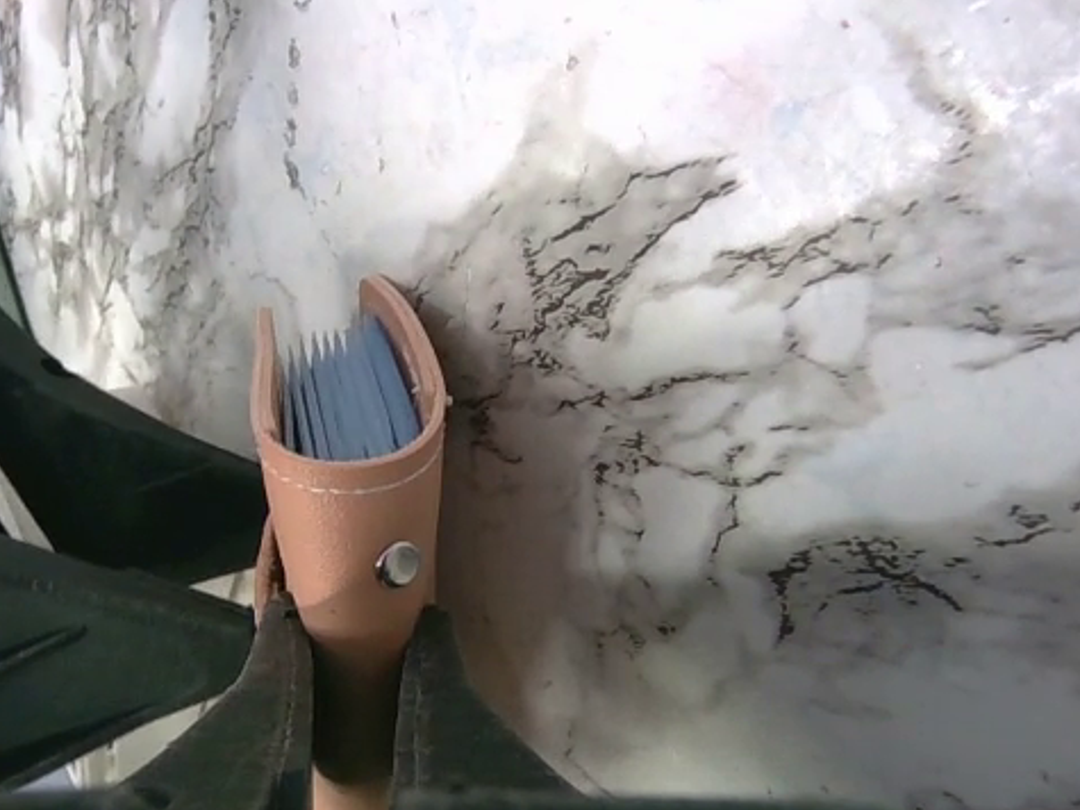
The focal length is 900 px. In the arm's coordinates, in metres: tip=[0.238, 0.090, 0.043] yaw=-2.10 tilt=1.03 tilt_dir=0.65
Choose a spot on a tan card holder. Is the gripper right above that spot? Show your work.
Tan card holder: at (349, 542)
Going straight down, the gripper lands at: (525, 566)
Offset right in the picture ≈ 0.017 m, ignoring height (the point only appears left of the landing spot because of the viewpoint)
Offset up in the picture ≈ 0.031 m
Picture right, in the arm's axes = (cos(yaw), sin(yaw)) = (cos(-2.10), sin(-2.10)) = (-0.505, -0.863)
Picture up, in the arm's axes = (-sin(yaw), cos(yaw)) = (0.863, -0.505)
Move = offset right × picture right + offset up × picture up = 0.017 × (-0.505, -0.863) + 0.031 × (0.863, -0.505) = (0.018, -0.030) m
Target = tip + move = (0.238, 0.090) + (0.018, -0.030) = (0.256, 0.060) m
Distance to move = √(0.018² + (-0.030)²) = 0.035 m
Lined up (within 0.02 m)? 0.035 ≥ 0.02, so no
